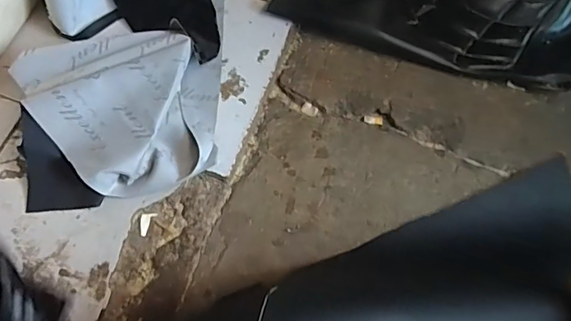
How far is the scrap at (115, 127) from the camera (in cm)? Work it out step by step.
Edges: (9, 71), (221, 71)
Actual size ≈ 28.2 cm
Size in the image = 221 - 9 = 212 px
Focal length ≈ 460 px
Depth = focal length · actual size / size in the image = 460 · 28.2 / 212 = 61.2 cm
